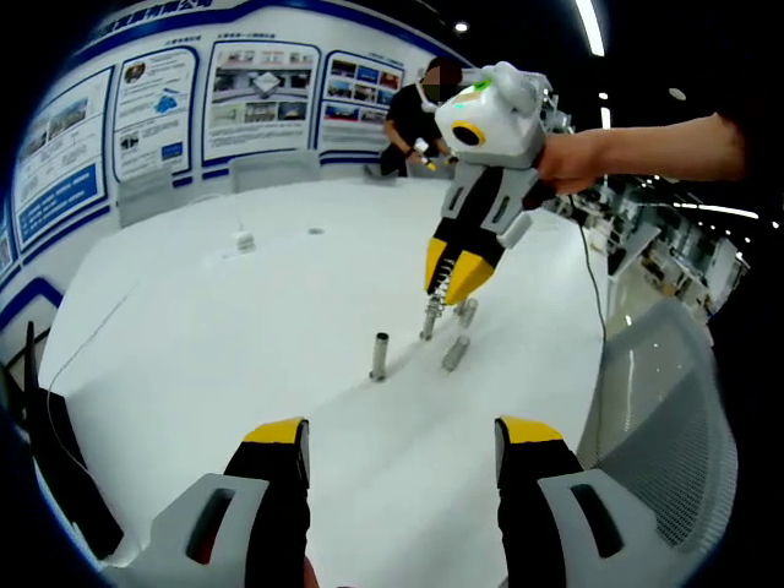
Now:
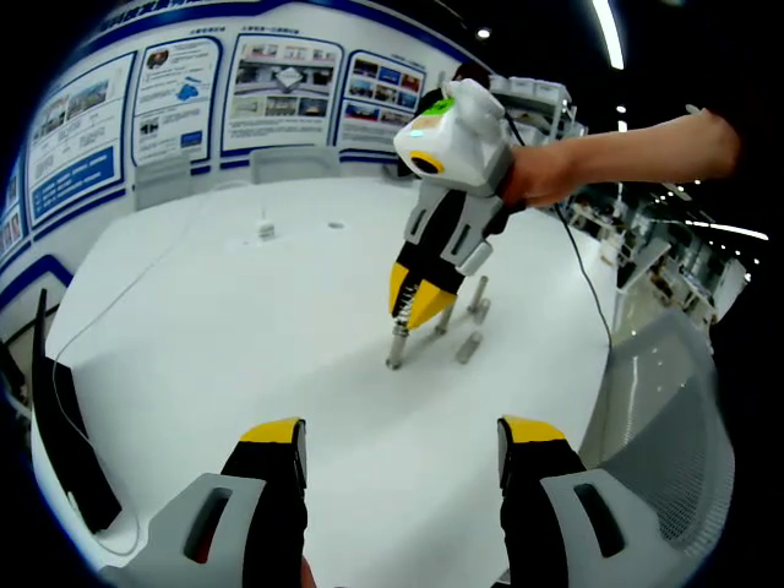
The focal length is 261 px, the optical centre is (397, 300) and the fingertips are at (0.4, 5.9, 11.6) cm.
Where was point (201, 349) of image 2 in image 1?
[187, 370]
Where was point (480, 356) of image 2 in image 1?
[469, 359]
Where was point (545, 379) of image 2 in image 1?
[539, 379]
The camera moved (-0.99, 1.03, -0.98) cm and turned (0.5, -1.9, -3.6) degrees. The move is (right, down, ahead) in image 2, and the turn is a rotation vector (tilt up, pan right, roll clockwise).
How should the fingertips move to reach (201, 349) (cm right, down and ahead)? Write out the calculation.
Match in image 1: (187, 370)
Lens distortion: too large to triangulate
Depth by eye ≈ 22.6 cm
Right of the camera ≈ -21.9 cm
Down from the camera ≈ 5.5 cm
Offset = (right, down, depth) − fingertips = (-21.9, 5.5, 22.6) − (0.4, 5.9, 11.6) = (-22.3, -0.4, 11.0) cm
Would closing now pinch that exact spot? no
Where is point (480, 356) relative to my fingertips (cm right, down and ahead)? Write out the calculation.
Match in image 1: (469, 359)
Lens distortion: small
With the camera's turn undone = (469, 359) rotated by (-0.5, 1.9, 3.6) degrees = (475, 367)
Shift in y = 367 − 356 = 11 px
Pixels from centre = 367 − 300 = 67 px
Depth = (focal length × move down − pixels from centre × move ahead) / shift = (261 × 1.03 − 67 × (-0.98)) / 11 = (268.83 − (-65.66)) / 11 = 334.49 / 11 = 30.4 cm
Right of the camera ≈ 10.2 cm
Down from the camera ≈ 6.9 cm
Offset = (right, down, depth) − fingertips = (10.2, 6.9, 30.4) − (0.4, 5.9, 11.6) = (9.8, 1.0, 18.8) cm
Would closing now pinch that exact spot? no
